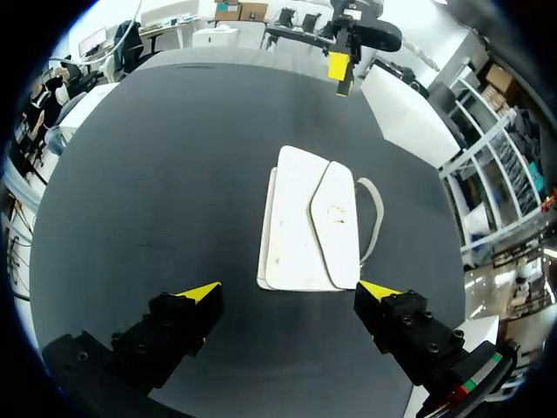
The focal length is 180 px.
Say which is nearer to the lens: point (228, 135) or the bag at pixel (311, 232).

The bag at pixel (311, 232)

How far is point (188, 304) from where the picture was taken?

7.2 centimetres

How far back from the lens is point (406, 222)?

36.3 centimetres

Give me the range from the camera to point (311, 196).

24.4 centimetres

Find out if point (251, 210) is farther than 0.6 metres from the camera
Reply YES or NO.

NO

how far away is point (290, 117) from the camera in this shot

39.2 centimetres

